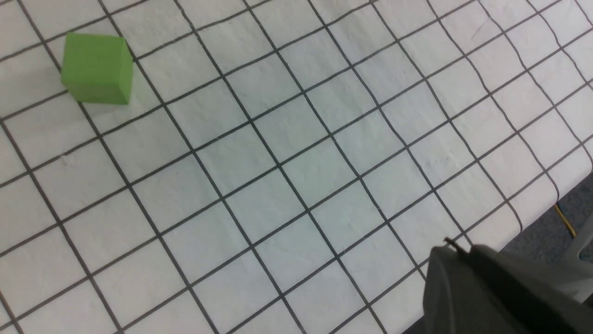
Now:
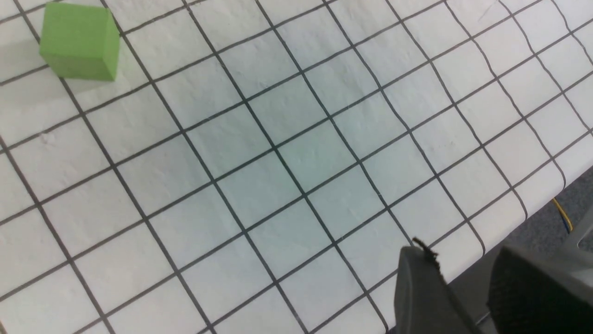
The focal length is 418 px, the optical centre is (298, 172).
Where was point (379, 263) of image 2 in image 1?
[380, 276]
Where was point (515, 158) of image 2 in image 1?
[509, 172]
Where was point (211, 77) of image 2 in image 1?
[219, 98]
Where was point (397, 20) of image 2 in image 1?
[394, 40]
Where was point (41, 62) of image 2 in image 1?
[61, 88]
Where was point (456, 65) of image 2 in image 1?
[450, 82]
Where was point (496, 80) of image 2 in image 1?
[490, 96]
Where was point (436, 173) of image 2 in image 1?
[433, 187]
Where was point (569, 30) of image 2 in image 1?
[559, 46]
